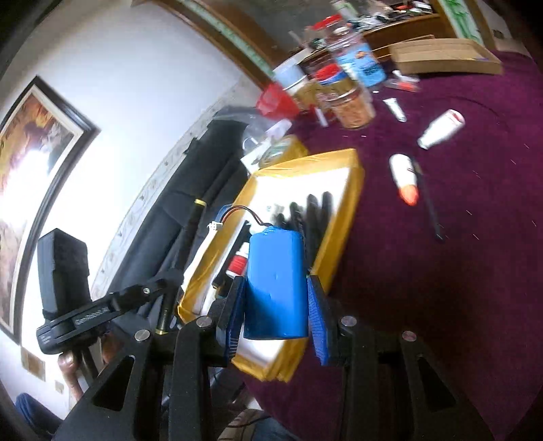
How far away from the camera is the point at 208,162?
1252 mm

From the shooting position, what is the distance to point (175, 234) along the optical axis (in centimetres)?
112.8

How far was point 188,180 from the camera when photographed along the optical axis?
1201 millimetres

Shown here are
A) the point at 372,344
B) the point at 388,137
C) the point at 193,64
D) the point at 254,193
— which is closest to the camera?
the point at 372,344

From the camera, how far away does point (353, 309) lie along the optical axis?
196mm

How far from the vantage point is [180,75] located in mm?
1198

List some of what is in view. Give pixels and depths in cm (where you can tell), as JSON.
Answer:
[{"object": "cardboard box", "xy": [441, 56]}, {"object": "purple tablecloth", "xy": [457, 254]}, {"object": "white-and-orange tube", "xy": [403, 178], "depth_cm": 20.9}, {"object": "white bottle", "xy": [441, 129]}, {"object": "thin black pen", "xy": [429, 207], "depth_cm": 19.0}, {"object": "marker", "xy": [312, 226], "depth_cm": 27.4}]

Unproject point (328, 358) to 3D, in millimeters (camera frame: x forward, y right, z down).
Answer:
(64, 21, 48)

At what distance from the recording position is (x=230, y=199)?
1.253 m

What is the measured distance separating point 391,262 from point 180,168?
1.367 metres

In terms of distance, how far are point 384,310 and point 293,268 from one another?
0.125 metres

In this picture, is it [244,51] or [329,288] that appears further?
[244,51]

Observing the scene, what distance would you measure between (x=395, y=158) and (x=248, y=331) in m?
0.264

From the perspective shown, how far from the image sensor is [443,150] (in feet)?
0.670

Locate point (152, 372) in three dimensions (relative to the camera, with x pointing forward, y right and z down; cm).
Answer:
(5.2, -4.3, 5.1)

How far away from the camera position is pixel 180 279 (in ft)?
0.591

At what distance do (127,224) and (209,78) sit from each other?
131.0 cm

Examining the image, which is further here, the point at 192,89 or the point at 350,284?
the point at 192,89
